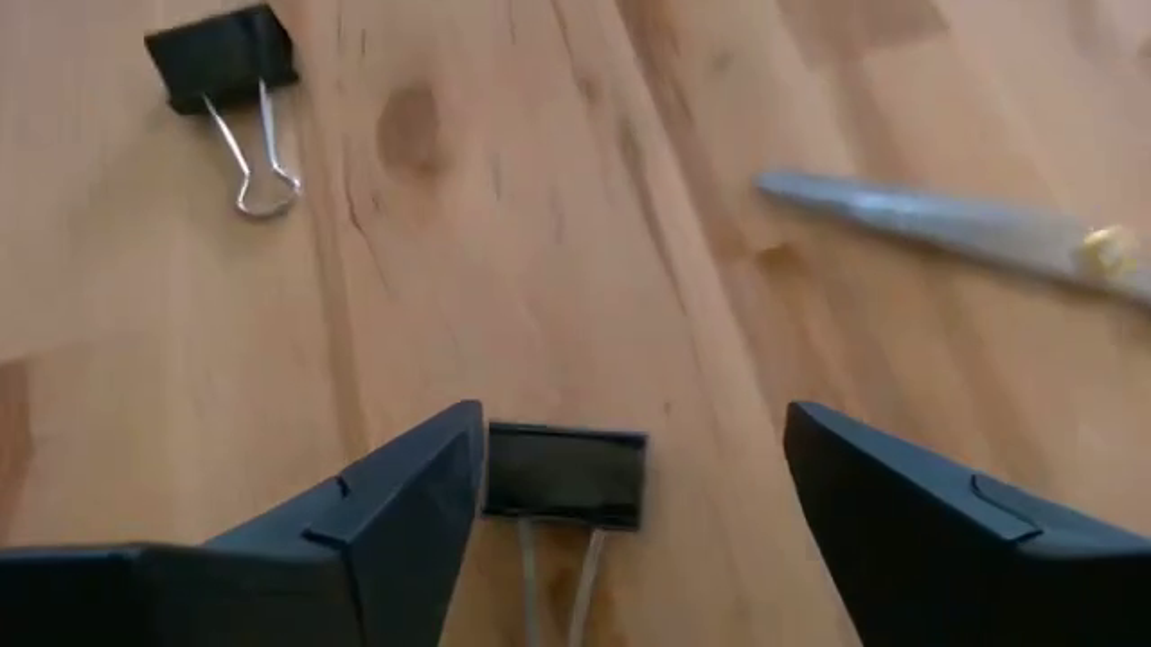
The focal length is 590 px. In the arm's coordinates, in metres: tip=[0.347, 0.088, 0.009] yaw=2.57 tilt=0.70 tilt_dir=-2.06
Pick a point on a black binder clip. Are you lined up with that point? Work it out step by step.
Black binder clip: pixel (567, 471)
Spot straight below the gripper: (642, 436)
Offset right in the picture ≈ -0.016 m
Offset up in the picture ≈ -0.007 m
Picture right, in the arm's axes = (cos(yaw), sin(yaw)) = (cos(2.57), sin(2.57)) = (-0.841, 0.541)
Picture up, in the arm's axes = (-sin(yaw), cos(yaw)) = (-0.541, -0.841)
Move = offset right × picture right + offset up × picture up = -0.016 × (-0.841, 0.541) + (-0.007) × (-0.541, -0.841) = (0.017, -0.003) m
Goal = tip + move = (0.347, 0.088) + (0.017, -0.003) = (0.364, 0.085) m
Length of the move = √(0.017² + (-0.003)²) = 0.017 m
Lined up (within 0.02 m)? 0.017 < 0.02, so yes
